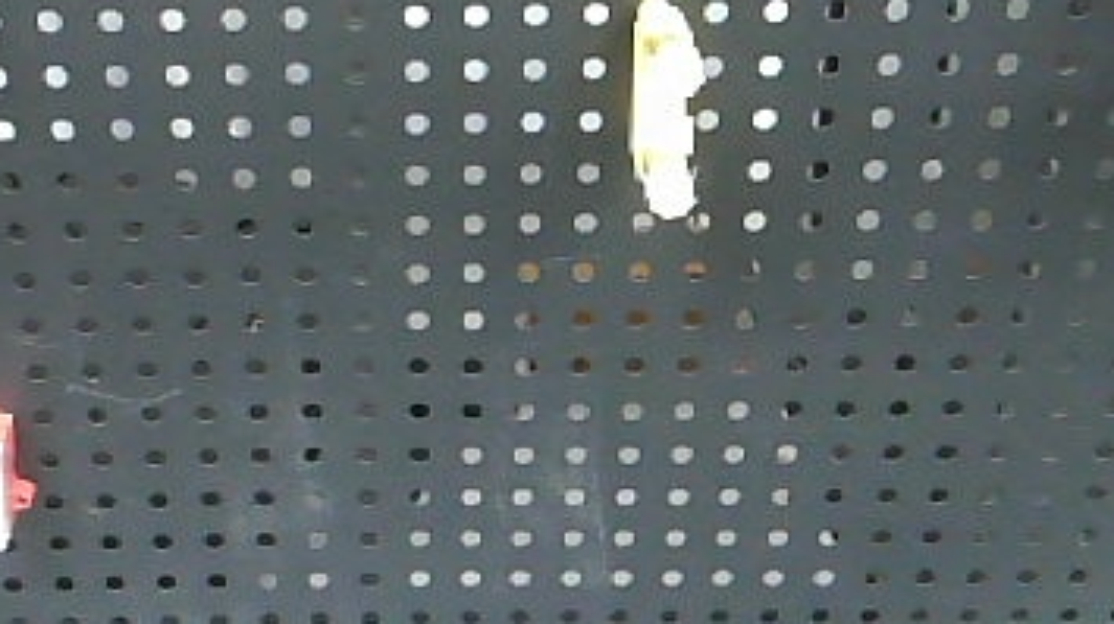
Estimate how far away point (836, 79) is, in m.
0.413
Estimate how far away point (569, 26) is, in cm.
40.7
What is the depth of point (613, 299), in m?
0.442
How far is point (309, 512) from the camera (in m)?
0.475
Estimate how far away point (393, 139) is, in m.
0.420
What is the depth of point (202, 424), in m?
0.460
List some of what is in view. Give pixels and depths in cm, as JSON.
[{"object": "black perforated pegboard", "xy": [155, 136], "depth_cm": 41.6}]
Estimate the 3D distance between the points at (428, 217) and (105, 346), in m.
0.102
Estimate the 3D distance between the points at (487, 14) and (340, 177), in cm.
6.2
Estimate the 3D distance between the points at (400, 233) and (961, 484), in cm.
19.2
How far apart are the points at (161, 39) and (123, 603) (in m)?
0.193
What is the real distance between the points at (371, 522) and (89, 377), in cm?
9.8
